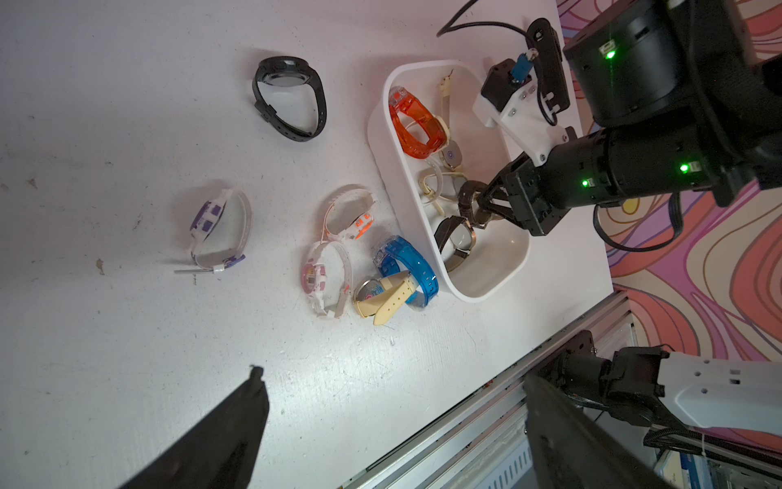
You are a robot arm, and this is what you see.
Suppose a hand passes sideways just in front of the lens, blocking the black watch at (281, 70) later than the orange watch at (403, 102). From which side, left or right, did it enter? -> right
If I widen the canvas only on the side opposite where the black watch at (281, 70) lies relative to the gripper, do I extend the left or right edge? -> right
